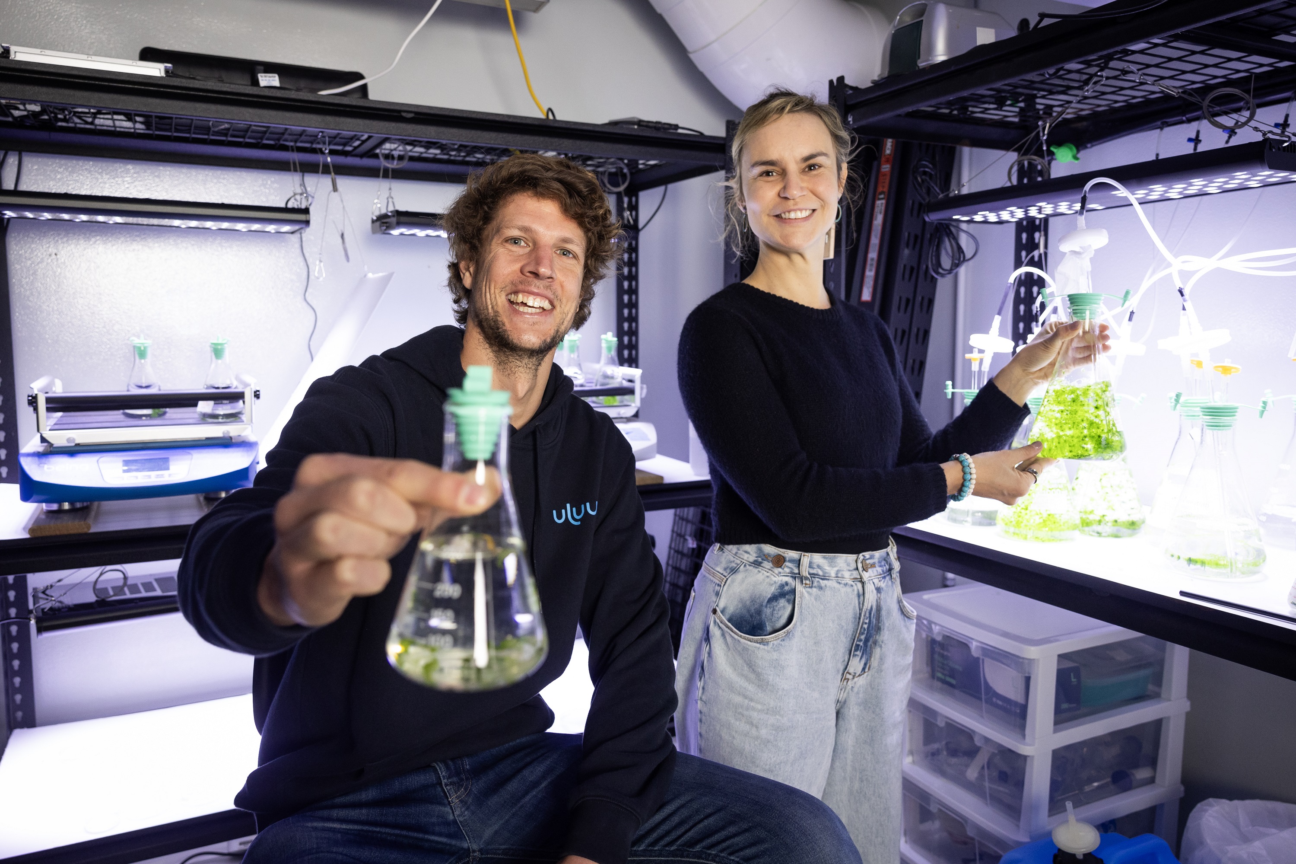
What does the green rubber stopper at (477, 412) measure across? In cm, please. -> approx. 3.6 cm
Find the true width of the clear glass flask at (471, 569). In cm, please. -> approx. 7.1 cm
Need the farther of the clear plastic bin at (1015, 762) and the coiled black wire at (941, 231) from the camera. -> the coiled black wire
